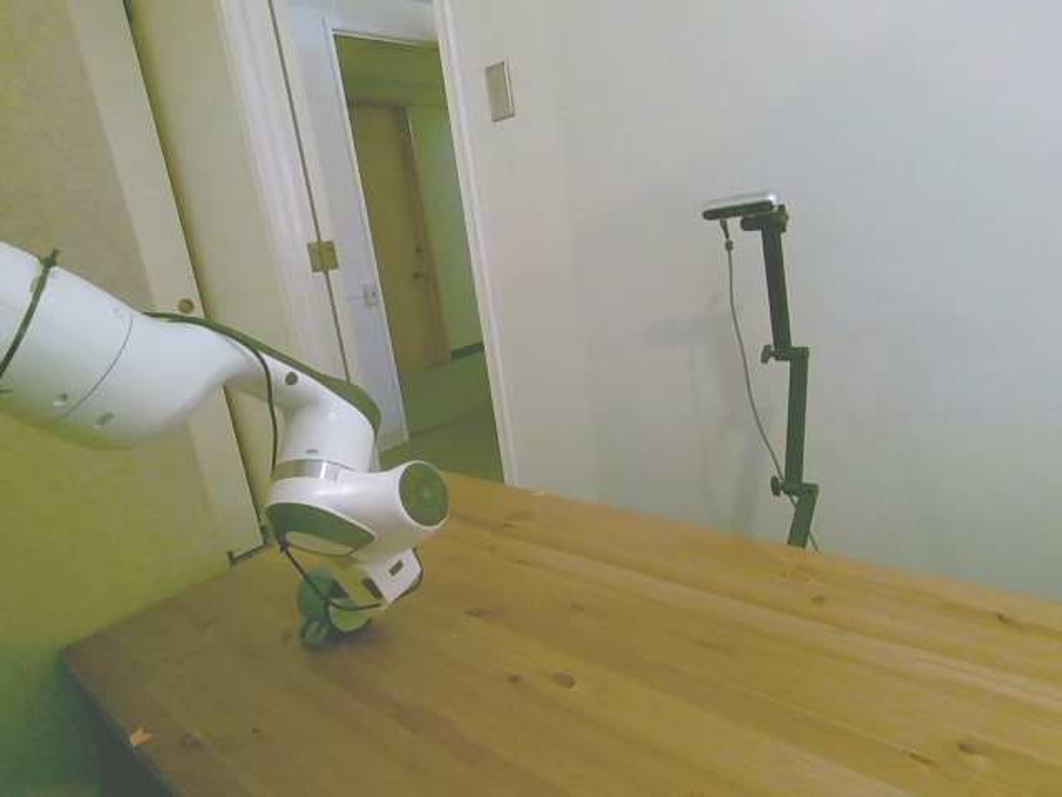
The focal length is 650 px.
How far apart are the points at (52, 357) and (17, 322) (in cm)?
2.9
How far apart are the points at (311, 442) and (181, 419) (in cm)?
15.5
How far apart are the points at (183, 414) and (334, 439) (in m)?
0.172
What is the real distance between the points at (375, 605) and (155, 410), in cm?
41.0
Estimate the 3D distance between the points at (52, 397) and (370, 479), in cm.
28.2
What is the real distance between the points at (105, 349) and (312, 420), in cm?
23.9
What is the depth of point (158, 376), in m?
0.488
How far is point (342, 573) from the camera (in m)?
0.818
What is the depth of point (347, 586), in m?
0.827
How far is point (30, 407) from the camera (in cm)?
44.4
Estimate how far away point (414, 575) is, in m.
0.797
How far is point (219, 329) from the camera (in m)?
0.579
